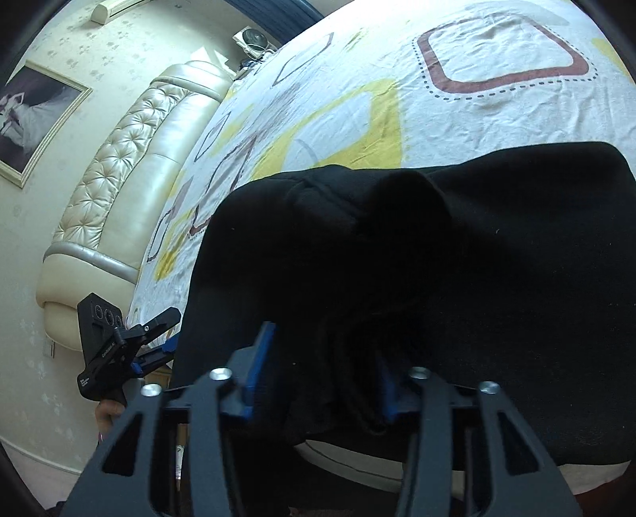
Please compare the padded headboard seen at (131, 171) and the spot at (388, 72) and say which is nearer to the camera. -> Pretty sure it's the spot at (388, 72).
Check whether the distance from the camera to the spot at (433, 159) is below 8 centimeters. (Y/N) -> N.
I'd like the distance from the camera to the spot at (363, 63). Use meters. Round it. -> 0.29 meters from the camera.
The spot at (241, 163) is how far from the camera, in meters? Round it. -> Maybe 0.44 meters.
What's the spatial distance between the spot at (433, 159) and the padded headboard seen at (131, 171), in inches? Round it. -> Straight line: 54 inches.
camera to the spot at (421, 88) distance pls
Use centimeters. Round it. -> Approximately 19 centimeters.
